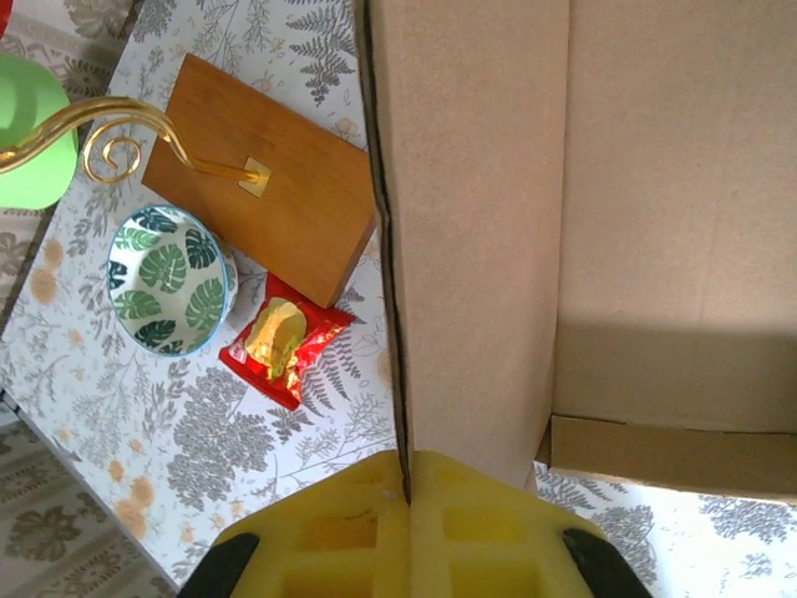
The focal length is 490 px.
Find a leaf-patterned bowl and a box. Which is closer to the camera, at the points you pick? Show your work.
Leaf-patterned bowl: at (172, 274), depth ≈ 43.5 cm
Box: at (585, 158), depth ≈ 26.9 cm
Depths: 26.9 < 43.5
Answer: box
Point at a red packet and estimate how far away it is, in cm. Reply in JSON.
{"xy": [294, 329], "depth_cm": 38.9}
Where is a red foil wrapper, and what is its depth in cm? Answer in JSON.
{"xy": [328, 323], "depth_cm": 38.3}
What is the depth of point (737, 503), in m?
0.32
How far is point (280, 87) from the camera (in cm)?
39.1
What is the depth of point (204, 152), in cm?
40.2
